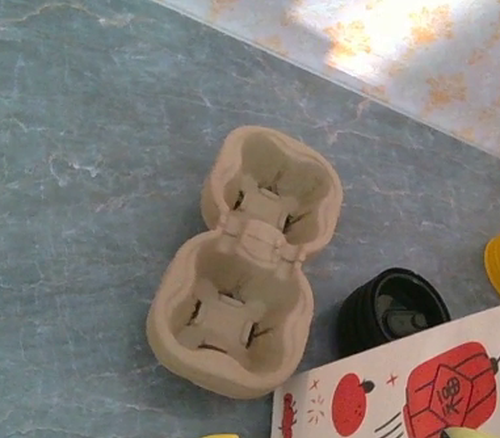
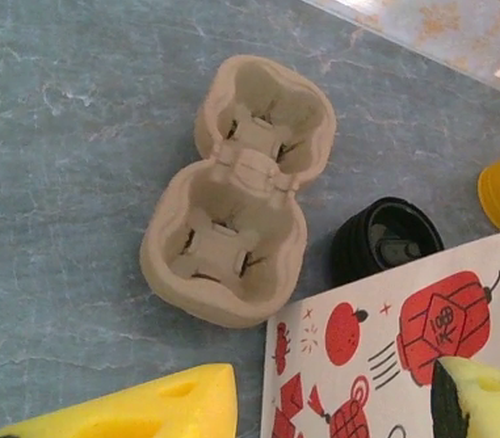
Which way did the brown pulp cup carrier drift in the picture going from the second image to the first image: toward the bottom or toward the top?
toward the bottom
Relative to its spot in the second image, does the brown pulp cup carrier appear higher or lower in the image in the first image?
lower
